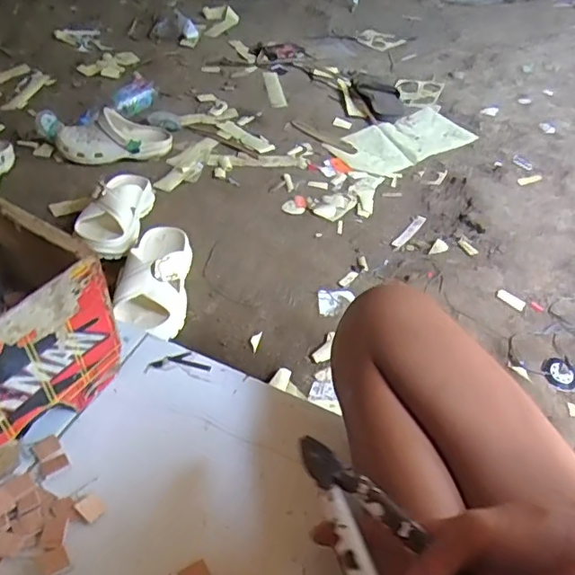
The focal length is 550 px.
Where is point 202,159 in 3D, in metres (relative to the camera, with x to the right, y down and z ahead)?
(-0.188, -0.284, 1.215)

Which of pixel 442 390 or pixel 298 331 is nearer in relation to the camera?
pixel 442 390

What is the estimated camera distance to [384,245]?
3.426 feet

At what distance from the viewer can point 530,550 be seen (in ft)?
1.002

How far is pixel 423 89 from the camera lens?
1.483 m

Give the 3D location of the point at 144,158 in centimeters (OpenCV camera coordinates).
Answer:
(-30.9, -27.8, 118.0)

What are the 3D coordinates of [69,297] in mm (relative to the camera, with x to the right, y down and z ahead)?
(-198, 9, 497)

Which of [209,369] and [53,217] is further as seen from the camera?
[53,217]

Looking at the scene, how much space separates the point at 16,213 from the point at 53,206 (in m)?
0.534

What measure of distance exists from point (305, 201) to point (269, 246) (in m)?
0.182

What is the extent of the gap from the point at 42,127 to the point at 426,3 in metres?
1.575

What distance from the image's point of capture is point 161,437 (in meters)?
0.568

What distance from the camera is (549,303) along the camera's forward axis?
87.6 cm

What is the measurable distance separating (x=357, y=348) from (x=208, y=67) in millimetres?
1266

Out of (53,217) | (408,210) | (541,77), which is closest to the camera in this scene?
(53,217)

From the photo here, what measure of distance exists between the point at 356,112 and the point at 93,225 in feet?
2.480

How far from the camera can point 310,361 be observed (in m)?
0.788

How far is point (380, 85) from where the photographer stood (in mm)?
1461

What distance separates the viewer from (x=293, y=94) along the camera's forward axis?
1.456m

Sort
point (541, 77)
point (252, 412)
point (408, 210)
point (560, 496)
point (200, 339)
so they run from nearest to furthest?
1. point (560, 496)
2. point (252, 412)
3. point (200, 339)
4. point (408, 210)
5. point (541, 77)

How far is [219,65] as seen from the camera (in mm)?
1550

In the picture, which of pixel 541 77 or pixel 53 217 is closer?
pixel 53 217

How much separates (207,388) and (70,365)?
5.88 inches
